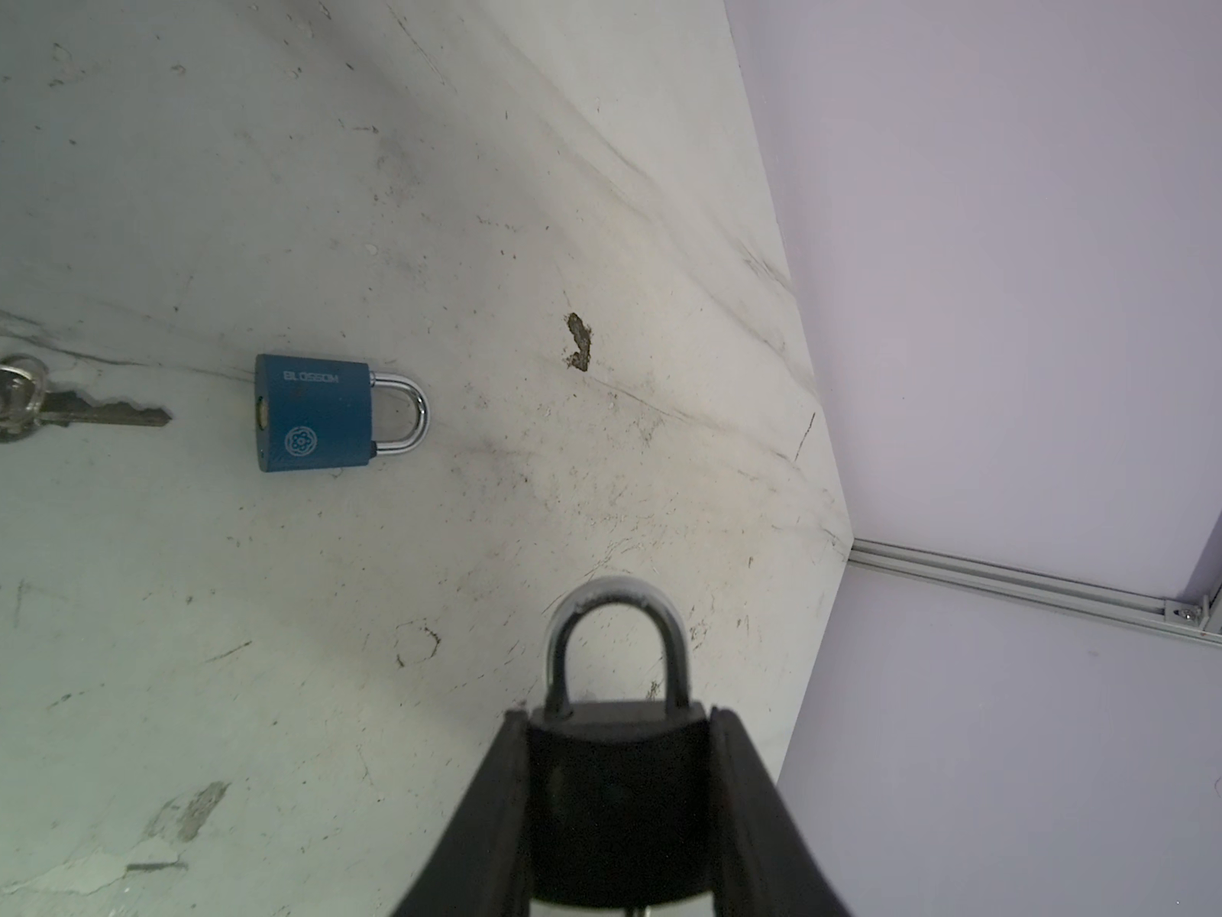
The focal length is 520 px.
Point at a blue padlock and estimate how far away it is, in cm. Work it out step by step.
Pixel: (313, 396)
Endpoints: (255, 412), (426, 409)
Apparent size = sqrt((426 - 255)**2 + (412 - 409)**2) = 171 px
True size ~ 6.5 cm
Distance from the camera = focal length * true size / apparent size = 520 * 6.5 / 171 = 19.8 cm
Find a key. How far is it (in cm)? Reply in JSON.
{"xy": [23, 403], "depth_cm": 14.0}
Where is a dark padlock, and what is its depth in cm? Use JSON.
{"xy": [619, 756], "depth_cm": 8.4}
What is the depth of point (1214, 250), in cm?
36.7
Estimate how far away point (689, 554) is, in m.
0.416
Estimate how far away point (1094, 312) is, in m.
0.432
